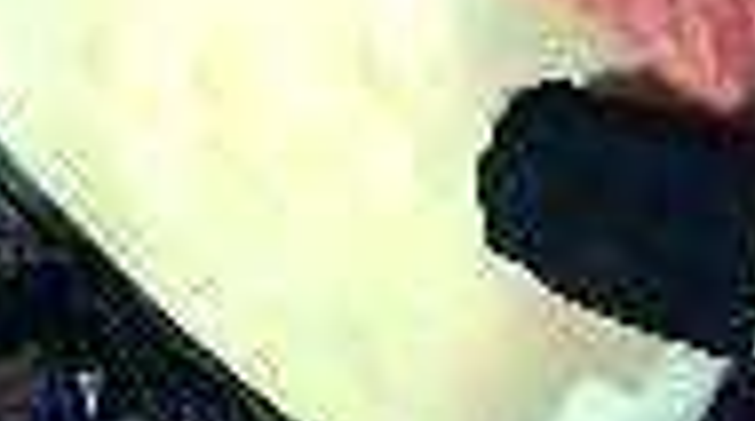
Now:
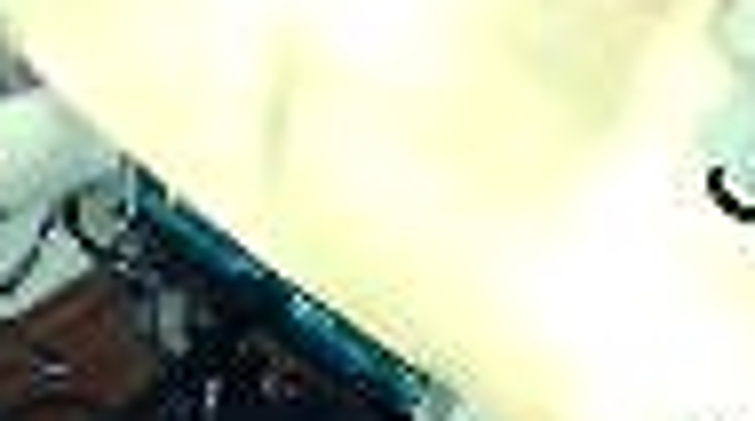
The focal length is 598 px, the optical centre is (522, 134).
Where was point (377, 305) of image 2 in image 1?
[262, 300]
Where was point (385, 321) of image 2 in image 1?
[290, 352]
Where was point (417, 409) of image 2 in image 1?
out of view
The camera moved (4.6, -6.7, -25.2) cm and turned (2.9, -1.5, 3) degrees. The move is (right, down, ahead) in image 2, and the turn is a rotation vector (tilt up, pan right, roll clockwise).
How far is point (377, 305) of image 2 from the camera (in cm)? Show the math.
In image 1: (262, 300)
Lens distortion: too large to triangulate
Depth: about 35.0 cm
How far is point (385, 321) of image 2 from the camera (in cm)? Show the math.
In image 1: (290, 352)
Lens distortion: too large to triangulate
Depth: about 35.3 cm
